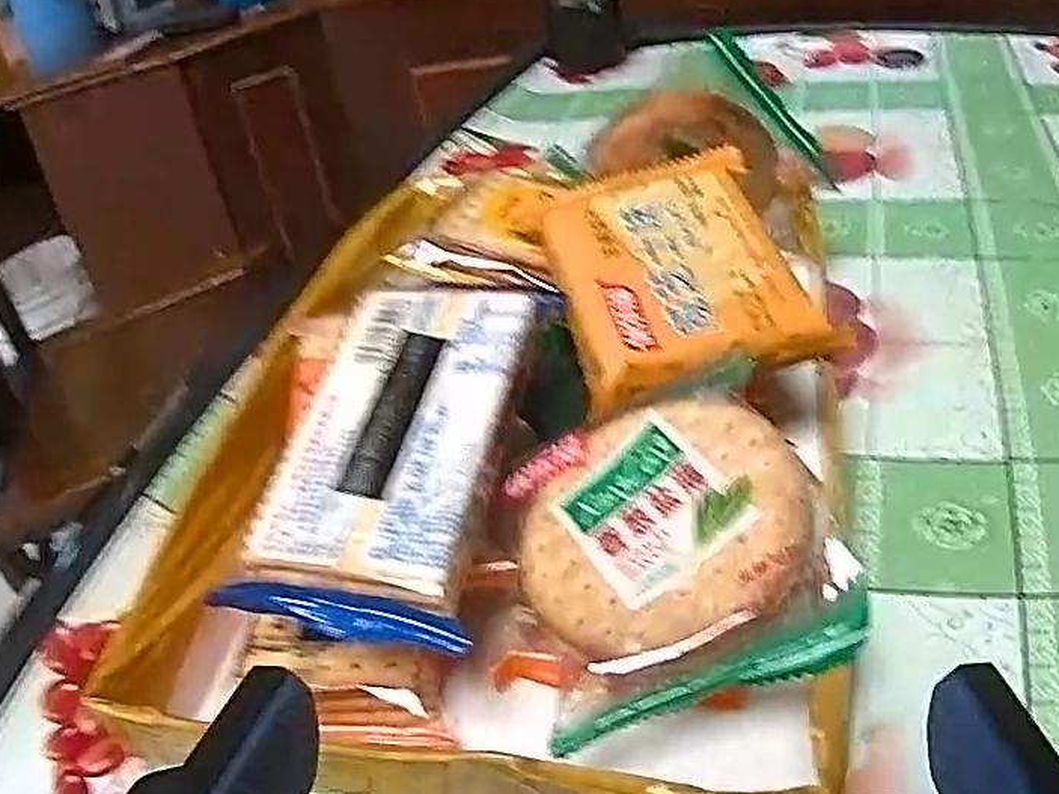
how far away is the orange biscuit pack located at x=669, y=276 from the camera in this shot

0.276 meters.

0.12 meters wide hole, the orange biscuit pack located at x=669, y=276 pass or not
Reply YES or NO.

YES.

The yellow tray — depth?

0.190 meters.

